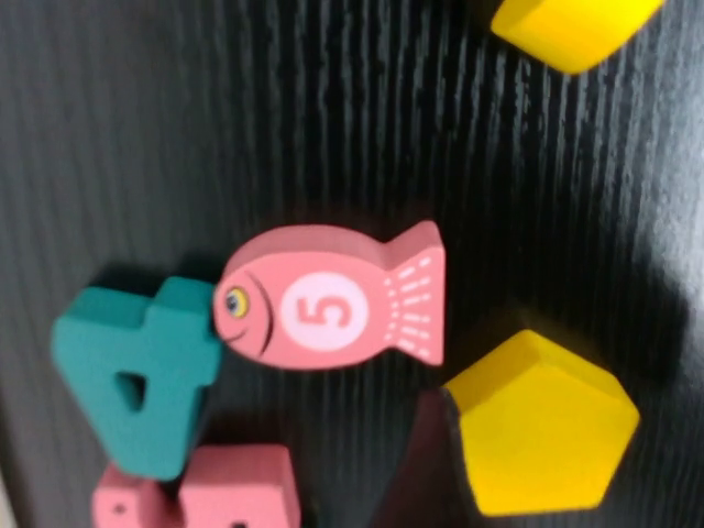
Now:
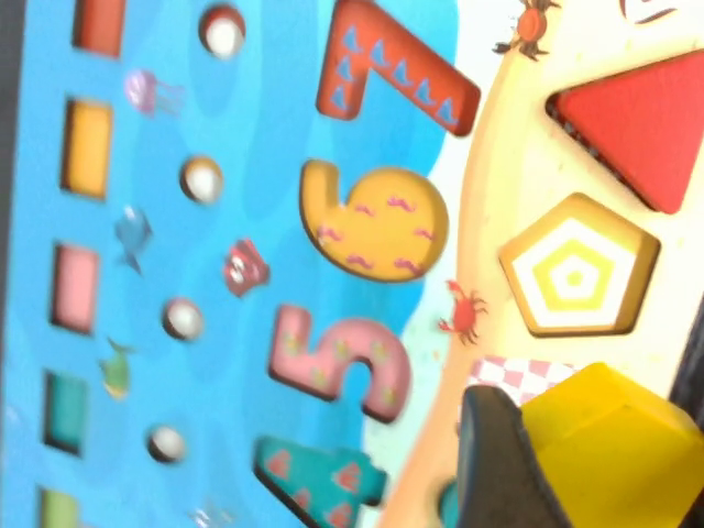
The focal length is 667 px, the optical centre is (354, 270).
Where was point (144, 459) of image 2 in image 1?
out of view
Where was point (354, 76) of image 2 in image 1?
out of view
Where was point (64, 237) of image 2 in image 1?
out of view
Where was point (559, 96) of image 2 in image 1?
out of view
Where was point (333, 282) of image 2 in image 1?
out of view
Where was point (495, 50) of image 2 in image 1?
out of view
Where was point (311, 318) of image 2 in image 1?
out of view
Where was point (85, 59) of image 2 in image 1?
out of view
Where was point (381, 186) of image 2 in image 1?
out of view
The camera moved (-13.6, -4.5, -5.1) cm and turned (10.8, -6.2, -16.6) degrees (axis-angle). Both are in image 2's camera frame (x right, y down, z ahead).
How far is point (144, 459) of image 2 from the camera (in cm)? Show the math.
Same point in image 1: out of view, so can't triangulate
Depth ≈ 19.8 cm
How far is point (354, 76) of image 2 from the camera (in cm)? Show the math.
Same point in image 1: out of view, so can't triangulate
Depth ≈ 16.1 cm
